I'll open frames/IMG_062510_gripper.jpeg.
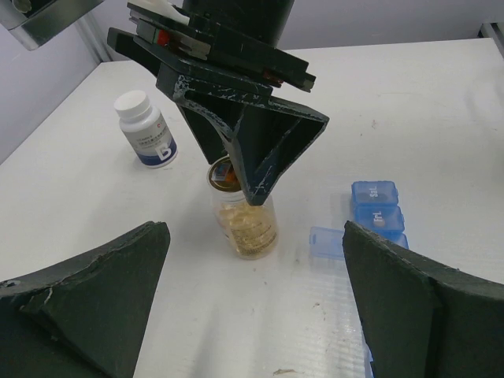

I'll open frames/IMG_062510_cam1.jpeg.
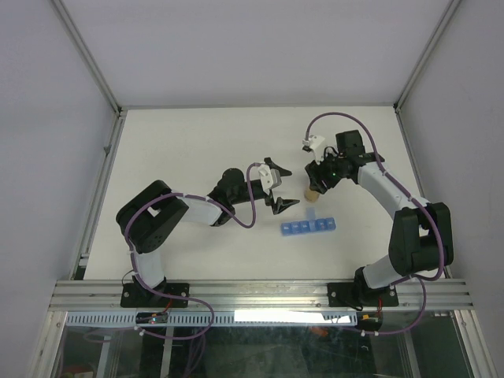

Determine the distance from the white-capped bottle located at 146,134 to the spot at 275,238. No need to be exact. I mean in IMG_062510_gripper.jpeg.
about 8 inches

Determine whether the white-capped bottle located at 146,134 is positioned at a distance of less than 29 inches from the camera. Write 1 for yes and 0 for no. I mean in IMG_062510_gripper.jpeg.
1

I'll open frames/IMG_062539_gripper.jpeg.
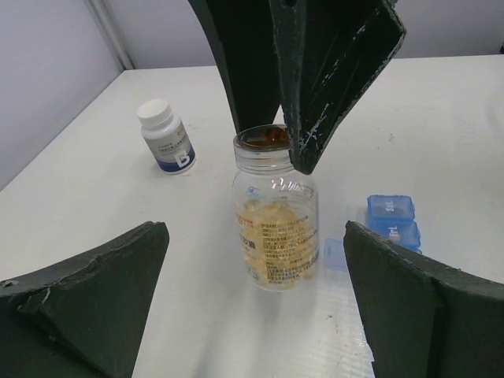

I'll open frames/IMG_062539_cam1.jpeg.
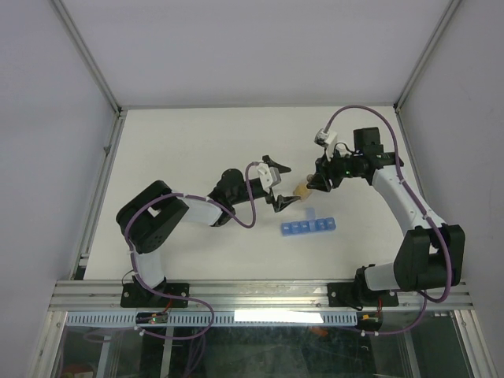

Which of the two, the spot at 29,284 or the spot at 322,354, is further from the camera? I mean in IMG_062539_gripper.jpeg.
the spot at 322,354

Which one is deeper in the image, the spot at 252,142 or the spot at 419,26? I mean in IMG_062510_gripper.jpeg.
the spot at 419,26

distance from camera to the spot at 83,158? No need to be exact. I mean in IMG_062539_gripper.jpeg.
about 19 inches

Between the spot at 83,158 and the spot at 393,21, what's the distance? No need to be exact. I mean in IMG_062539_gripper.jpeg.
about 18 inches

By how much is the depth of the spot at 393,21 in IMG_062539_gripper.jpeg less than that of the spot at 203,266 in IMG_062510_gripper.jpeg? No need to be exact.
6 inches

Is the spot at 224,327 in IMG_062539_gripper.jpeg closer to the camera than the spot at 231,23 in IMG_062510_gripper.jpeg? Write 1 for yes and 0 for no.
0

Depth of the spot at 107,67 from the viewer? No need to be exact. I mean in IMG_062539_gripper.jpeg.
about 26 inches

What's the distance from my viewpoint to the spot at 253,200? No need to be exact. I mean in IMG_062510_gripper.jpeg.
about 8 inches

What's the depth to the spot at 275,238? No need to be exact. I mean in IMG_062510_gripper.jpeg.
about 11 inches

